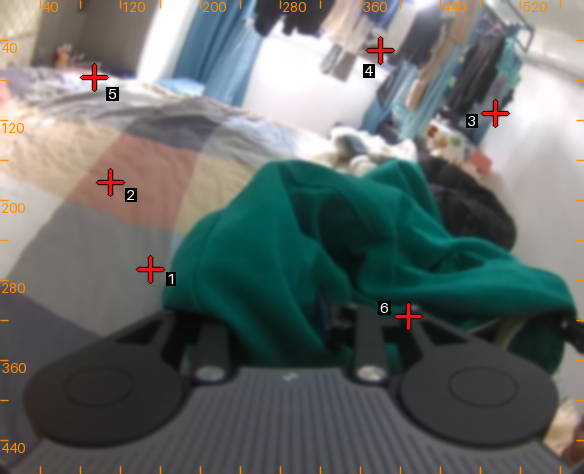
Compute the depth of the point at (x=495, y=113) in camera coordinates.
Roughly 137.4cm
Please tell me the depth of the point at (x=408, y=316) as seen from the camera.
Roughly 8.5cm
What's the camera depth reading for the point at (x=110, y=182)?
Roughly 36.3cm
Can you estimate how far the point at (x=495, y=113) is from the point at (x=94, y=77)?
Roughly 223.1cm
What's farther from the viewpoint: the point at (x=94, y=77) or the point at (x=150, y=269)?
The point at (x=94, y=77)
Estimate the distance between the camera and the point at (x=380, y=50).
Roughly 136.0cm
